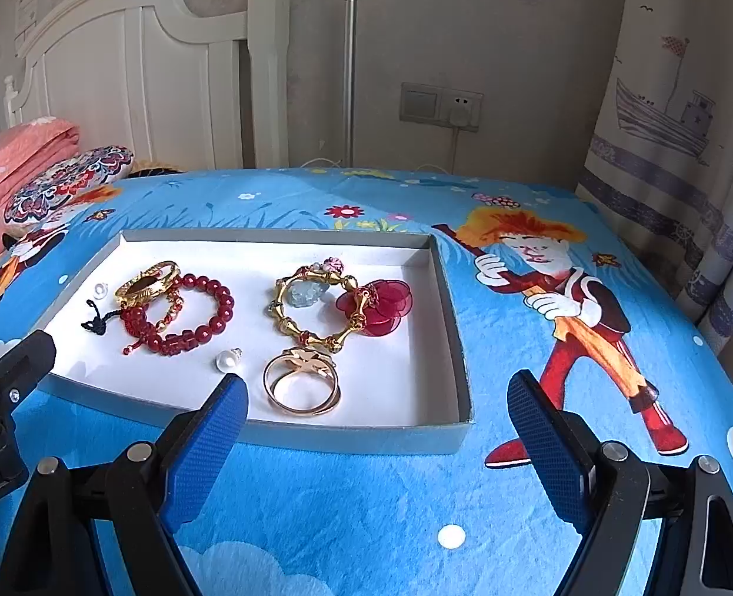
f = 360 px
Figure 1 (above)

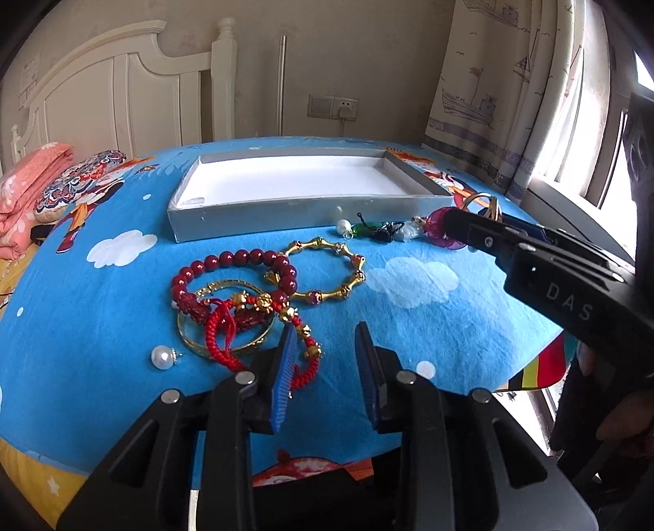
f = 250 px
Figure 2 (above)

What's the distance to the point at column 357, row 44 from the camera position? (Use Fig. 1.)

63.9 cm.

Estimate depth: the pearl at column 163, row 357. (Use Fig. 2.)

10.9 cm.

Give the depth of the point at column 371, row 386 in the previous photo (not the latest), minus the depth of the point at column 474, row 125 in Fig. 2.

-30.9 cm.

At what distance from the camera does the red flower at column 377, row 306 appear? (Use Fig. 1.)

22.8 cm.

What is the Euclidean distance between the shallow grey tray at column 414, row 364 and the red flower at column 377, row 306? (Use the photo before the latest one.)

4.3 cm.

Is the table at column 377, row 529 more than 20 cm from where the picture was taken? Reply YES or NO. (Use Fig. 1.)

NO.

